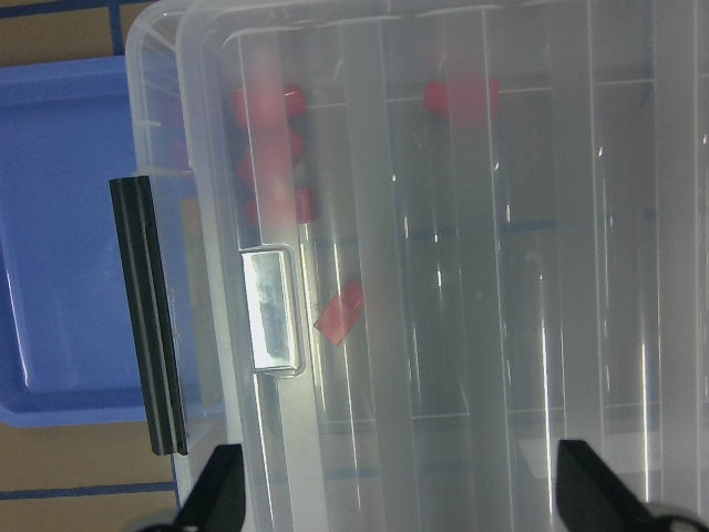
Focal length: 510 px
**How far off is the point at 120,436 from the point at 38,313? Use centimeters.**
Straight line: 14.7 cm.

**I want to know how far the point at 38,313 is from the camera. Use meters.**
Looks like 0.504 m.

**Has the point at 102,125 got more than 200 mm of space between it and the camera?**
yes

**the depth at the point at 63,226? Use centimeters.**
Close to 49.2 cm.

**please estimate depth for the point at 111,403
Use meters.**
I'd say 0.503 m.

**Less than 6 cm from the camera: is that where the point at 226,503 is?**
no

